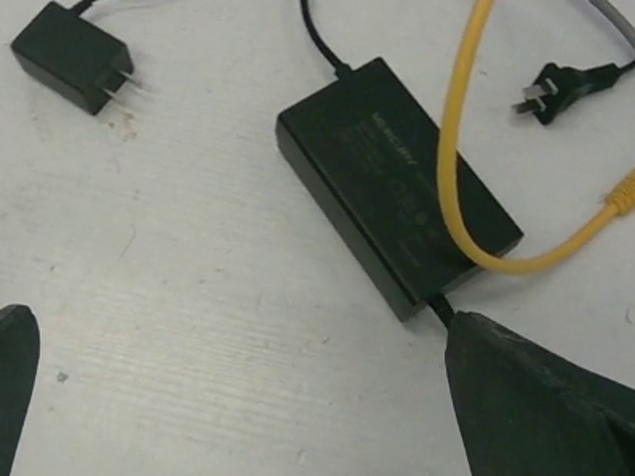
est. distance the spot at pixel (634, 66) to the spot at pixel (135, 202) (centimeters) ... 25.8
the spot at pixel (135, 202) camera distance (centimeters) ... 33.3
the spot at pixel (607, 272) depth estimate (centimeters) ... 33.1
